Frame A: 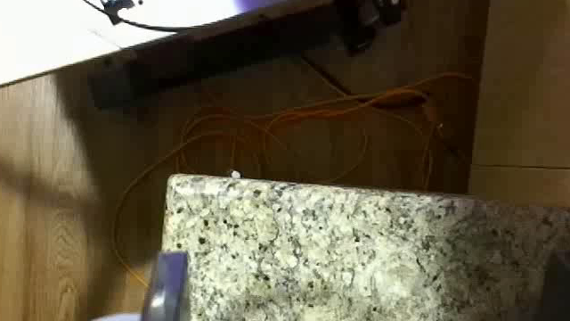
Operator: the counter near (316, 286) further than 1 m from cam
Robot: no
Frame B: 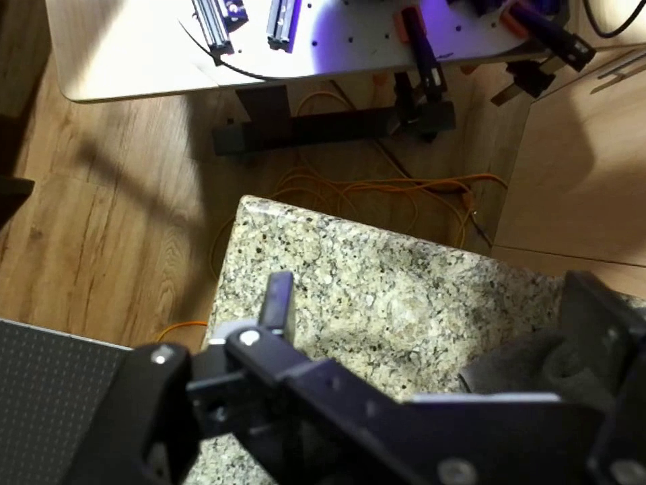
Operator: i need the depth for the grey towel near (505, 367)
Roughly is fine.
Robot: 0.6 m
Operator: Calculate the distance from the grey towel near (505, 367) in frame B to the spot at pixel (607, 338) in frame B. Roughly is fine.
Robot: 0.5 m
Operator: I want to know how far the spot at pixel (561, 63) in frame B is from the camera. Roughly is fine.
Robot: 0.6 m
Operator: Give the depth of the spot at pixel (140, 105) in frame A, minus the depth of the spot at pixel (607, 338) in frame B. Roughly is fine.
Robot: 1.3 m
